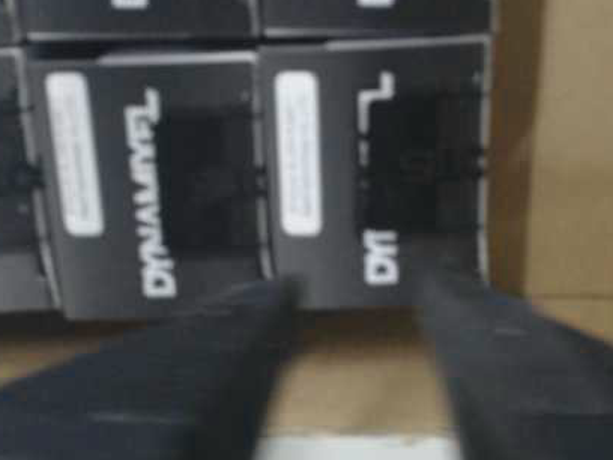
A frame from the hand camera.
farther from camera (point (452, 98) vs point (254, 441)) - point (452, 98)
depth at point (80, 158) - 21.3 cm
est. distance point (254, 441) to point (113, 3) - 10.7 cm
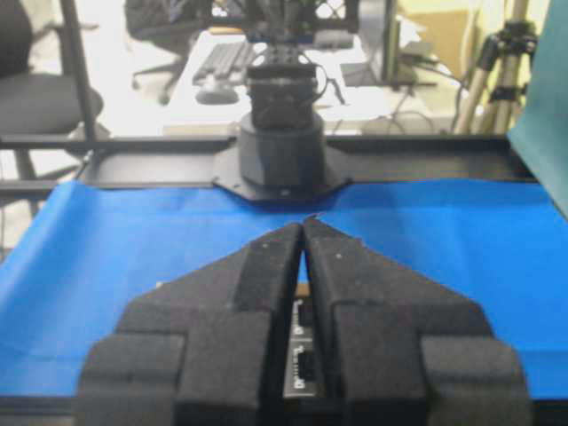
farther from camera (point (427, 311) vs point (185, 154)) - point (185, 154)
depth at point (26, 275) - 59.6 cm
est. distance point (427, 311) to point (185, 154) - 80.5 cm
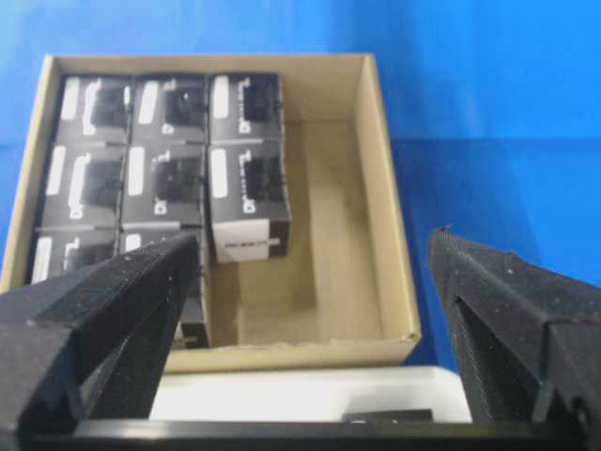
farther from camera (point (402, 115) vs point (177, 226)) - point (402, 115)
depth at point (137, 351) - 12.7 cm
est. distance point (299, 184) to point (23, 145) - 20.2 cm
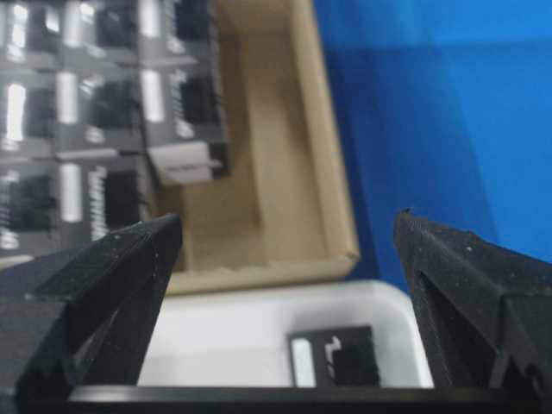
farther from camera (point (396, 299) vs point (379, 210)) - point (379, 210)
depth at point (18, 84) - 34.4 cm
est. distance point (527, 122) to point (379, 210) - 13.2 cm
